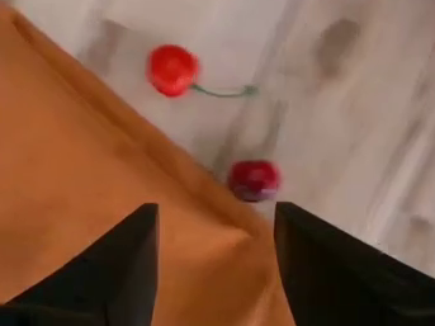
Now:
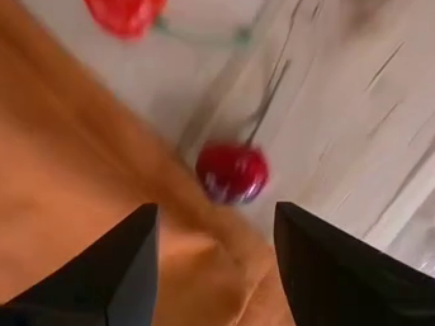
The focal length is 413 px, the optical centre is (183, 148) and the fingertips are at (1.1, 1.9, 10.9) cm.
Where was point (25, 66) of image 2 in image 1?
[109, 122]
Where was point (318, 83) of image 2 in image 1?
[307, 116]
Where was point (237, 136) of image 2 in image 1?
[253, 158]
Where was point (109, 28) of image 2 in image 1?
[162, 92]
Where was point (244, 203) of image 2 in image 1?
[263, 202]
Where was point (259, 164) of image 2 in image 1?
[271, 173]
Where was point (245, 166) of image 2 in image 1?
[259, 175]
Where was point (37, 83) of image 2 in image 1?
[117, 131]
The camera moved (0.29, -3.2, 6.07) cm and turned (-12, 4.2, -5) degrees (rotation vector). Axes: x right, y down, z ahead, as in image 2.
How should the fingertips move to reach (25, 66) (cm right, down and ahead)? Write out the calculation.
Same point in image 1: (109, 122)
Lens distortion: small
With the camera's turn undone = (109, 122) rotated by (12, -4.2, 5) degrees = (80, 23)
Parallax in x = 80 - 25 = 55 px
Pixels from centre = 80 - 183 = -103 px
Depth = (focal length × move right - pixels from centre × move ahead) / parallax = (413 × 0.29 - (-103) × 6.07) / 55 = (119.77 - (-625.21)) / 55 = 744.98 / 55 = 13.5 cm
Right of the camera = (x - centre x) × depth / focal length = (25 - 183) × 13.5 / 413 = -5.2 cm
Down from the camera = (y - centre y) × depth / focal length = (66 - 148) × 13.5 / 413 = -2.7 cm
From the fingertips = (right, down, depth) - fingertips = (-5.2, -2.7, 13.5) - (1.1, 1.9, 10.9) = (-6.3, -4.6, 2.6) cm
Between the fingers? no
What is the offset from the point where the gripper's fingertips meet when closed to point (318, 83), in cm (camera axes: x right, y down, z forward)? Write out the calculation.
Same point in image 1: (307, 116)
Lens distortion: small
With the camera's turn undone = (307, 116) rotated by (12, -4.2, 5) degrees = (285, 38)
Parallax in y = 38 - 83 = -45 px
Pixels from centre = 38 - 148 = -110 px
Depth = (focal length × move down - pixels from centre × move ahead) / parallax = (413 × (-3.2) - (-110) × 6.07) / (-45) = (-1321.6 - (-667.7)) / (-45) = -653.9 / (-45) = 14.5 cm
Right of the camera = (x - centre x) × depth / focal length = (318 - 183) × 14.5 / 413 = 4.7 cm
Down from the camera = (y - centre y) × depth / focal length = (83 - 148) × 14.5 / 413 = -2.3 cm
From the fingertips = (right, down, depth) - fingertips = (4.7, -2.3, 14.5) - (1.1, 1.9, 10.9) = (3.6, -4.2, 3.6) cm
Between the fingers? no
